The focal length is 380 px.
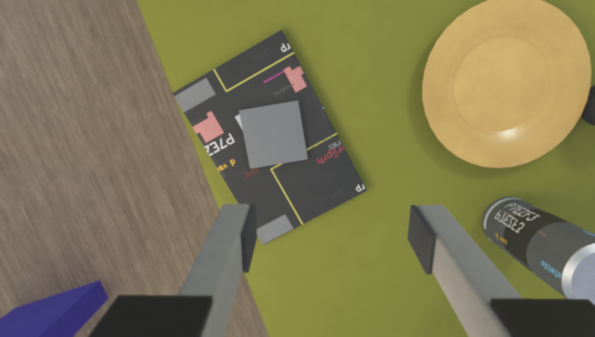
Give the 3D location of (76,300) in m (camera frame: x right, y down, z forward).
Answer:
(-0.753, 0.449, 1.307)

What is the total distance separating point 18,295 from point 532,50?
5.884ft

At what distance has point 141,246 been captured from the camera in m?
1.421

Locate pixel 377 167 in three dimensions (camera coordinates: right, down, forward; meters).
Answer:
(0.083, -0.001, 0.398)

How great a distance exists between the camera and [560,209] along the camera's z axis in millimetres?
405

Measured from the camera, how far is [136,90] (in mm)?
1313

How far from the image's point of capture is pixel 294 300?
0.427 m

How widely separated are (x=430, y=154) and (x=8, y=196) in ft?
5.082

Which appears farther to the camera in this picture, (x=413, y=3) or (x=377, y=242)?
(x=377, y=242)

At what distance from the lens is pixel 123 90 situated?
1.313 meters

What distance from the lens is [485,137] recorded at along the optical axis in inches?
15.12

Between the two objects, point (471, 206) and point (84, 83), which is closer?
point (471, 206)

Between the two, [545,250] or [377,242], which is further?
[377,242]

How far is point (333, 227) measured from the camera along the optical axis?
1.346ft

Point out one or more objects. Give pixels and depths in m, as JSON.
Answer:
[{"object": "book", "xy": [224, 141], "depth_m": 0.382}, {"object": "plate", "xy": [506, 82], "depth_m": 0.377}, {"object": "can", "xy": [544, 245], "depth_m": 0.306}, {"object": "tile", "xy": [273, 134], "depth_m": 0.376}]

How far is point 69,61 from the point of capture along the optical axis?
1.296 meters

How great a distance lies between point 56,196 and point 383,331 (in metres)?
1.361

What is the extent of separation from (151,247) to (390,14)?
130.3 centimetres
